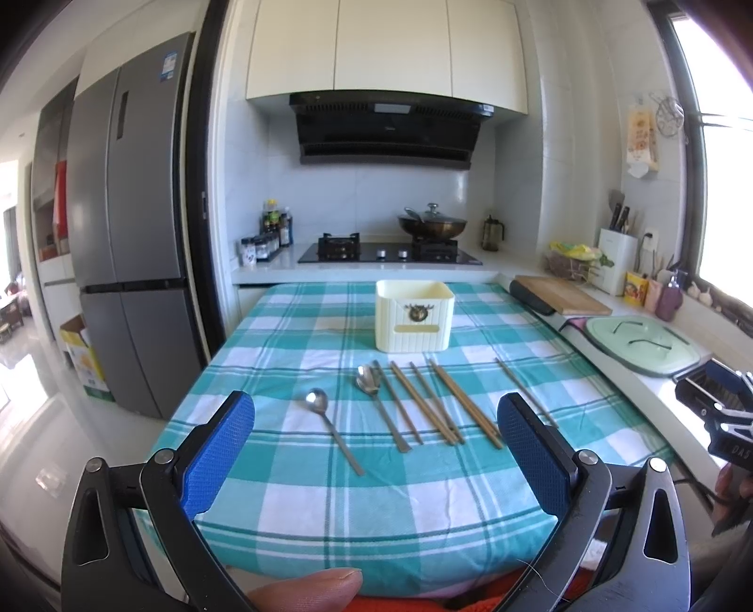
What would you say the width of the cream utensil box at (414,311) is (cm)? Around 16.1 cm, I'd say.
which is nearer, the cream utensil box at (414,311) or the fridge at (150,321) The cream utensil box is nearer the lens.
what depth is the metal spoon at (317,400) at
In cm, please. That's 44.8 cm.
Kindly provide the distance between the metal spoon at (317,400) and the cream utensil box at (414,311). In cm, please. roughly 26.1 cm
